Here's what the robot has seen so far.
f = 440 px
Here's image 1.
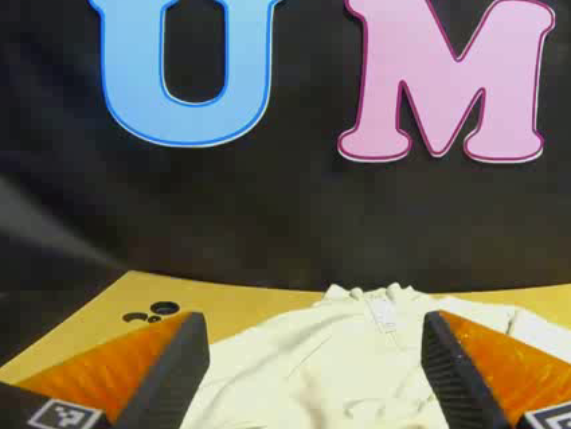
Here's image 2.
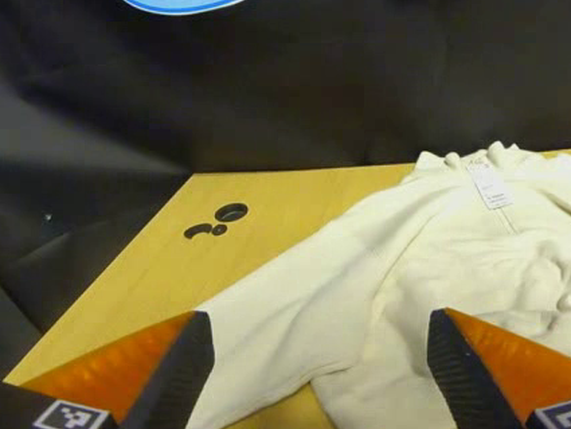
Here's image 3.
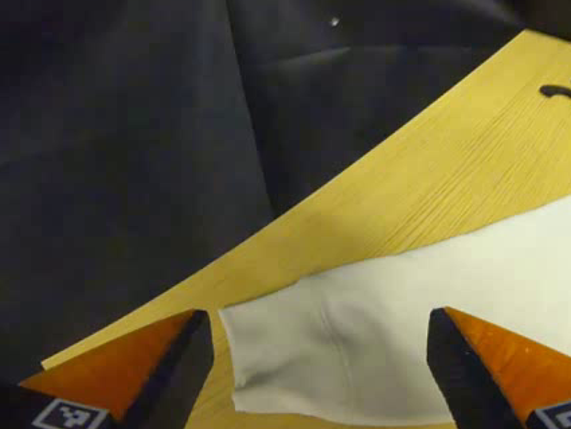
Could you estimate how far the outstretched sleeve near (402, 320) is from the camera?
About 26cm.

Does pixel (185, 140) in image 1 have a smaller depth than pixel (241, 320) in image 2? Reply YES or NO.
NO.

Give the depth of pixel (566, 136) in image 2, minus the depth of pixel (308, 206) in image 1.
-18cm.

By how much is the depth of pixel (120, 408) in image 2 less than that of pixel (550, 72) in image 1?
47cm.

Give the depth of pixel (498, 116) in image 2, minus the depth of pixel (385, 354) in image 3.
31cm.

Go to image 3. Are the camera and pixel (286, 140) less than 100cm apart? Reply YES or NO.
YES.

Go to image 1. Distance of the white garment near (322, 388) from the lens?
About 54cm.

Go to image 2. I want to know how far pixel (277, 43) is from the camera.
About 54cm.

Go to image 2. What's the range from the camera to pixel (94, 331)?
About 51cm.

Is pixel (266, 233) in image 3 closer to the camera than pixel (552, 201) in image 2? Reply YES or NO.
YES.

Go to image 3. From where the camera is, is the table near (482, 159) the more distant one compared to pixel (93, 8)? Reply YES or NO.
NO.

